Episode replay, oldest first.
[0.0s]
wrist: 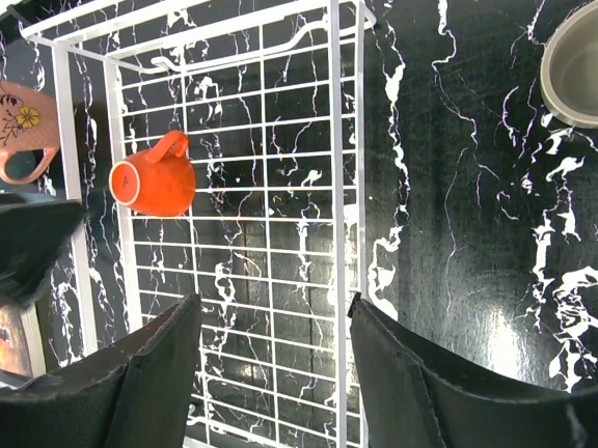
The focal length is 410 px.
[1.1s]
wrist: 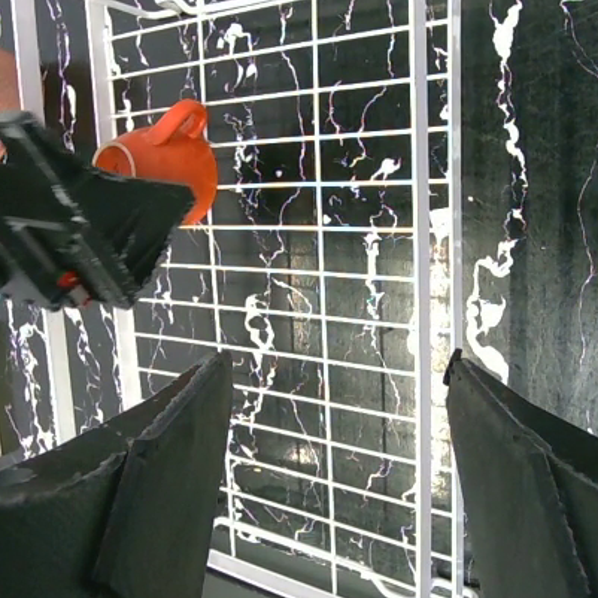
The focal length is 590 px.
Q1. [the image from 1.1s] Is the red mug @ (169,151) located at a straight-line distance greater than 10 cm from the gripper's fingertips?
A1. Yes

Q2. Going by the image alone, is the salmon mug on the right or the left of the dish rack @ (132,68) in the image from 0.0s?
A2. Left

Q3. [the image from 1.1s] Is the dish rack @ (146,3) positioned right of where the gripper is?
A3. No

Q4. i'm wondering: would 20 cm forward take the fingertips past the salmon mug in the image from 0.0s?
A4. No

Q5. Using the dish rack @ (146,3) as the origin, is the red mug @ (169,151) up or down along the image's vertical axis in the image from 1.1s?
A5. Down

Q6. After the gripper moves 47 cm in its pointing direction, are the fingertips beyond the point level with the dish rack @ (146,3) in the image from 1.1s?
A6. Yes

